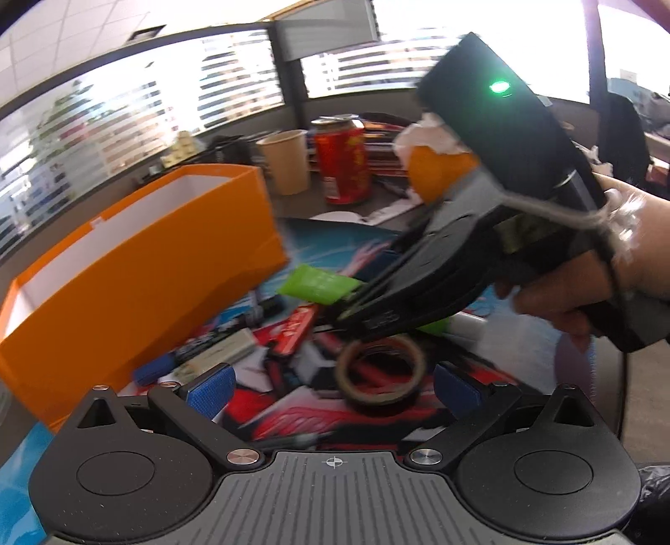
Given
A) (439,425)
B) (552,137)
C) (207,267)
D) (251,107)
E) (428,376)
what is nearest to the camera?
(552,137)

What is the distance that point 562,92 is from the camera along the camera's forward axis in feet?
1.097

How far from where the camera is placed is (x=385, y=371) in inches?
7.69

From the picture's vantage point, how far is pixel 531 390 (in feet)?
0.521

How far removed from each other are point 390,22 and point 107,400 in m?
0.645

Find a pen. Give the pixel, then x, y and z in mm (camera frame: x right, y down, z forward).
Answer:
(289,442), at (-27, 88, 164)

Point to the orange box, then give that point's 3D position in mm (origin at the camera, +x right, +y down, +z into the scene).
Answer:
(138,268), at (-147, -16, 199)

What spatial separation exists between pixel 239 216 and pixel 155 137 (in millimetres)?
370

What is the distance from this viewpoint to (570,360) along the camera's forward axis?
16.4 centimetres

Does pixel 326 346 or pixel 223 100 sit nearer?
pixel 326 346

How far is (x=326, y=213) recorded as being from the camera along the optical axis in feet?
1.300

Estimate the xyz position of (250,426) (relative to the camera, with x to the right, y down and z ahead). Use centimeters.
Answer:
(-5.4, 8.6, 17.8)

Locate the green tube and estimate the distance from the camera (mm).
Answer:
(318, 285), 227 mm

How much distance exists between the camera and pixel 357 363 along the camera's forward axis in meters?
0.204

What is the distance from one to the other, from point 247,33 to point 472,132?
67.9 cm

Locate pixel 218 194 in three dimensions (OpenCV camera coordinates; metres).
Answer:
(-0.095, -0.076, 0.231)

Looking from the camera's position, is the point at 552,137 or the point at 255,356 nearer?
the point at 552,137

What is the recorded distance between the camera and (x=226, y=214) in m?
0.242

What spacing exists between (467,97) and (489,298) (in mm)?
177

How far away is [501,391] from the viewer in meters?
0.085
